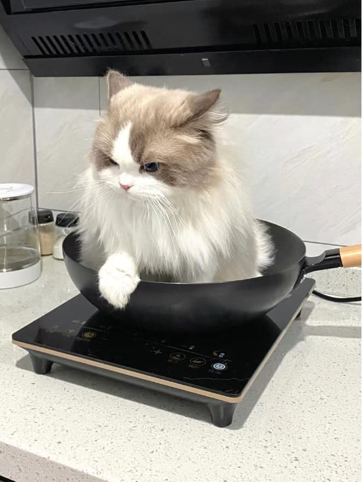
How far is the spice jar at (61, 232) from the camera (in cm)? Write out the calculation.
Opposite edges: (67, 212), (60, 260)
Actual size: about 14.5 cm
Apparent size = sqrt((67 - 60)^2 + (260 - 212)^2) = 49 px
Focal length: about 520 px
Depth = focal length * actual size / apparent size = 520 * 14.5 / 49 = 153.9 cm
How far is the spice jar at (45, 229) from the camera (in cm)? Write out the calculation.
Opposite edges: (45, 208), (48, 255)
Actual size: about 14.3 cm
Apparent size = sqrt((48 - 45)^2 + (255 - 208)^2) = 47 px
Depth = focal length * actual size / apparent size = 520 * 14.3 / 47 = 158.2 cm
